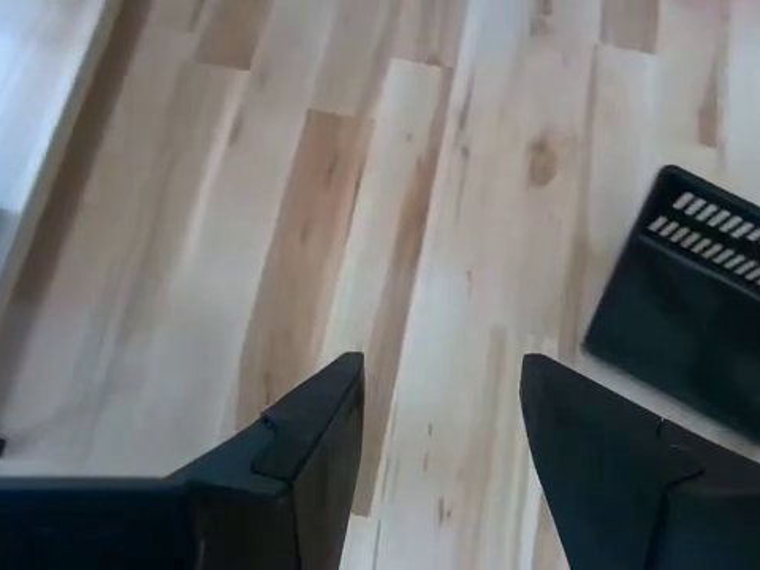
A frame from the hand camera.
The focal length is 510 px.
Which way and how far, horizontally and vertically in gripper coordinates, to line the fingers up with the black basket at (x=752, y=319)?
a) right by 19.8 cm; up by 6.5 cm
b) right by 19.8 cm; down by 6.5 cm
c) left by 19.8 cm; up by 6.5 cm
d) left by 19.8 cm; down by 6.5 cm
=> b
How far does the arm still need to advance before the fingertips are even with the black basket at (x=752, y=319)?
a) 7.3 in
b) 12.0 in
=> a
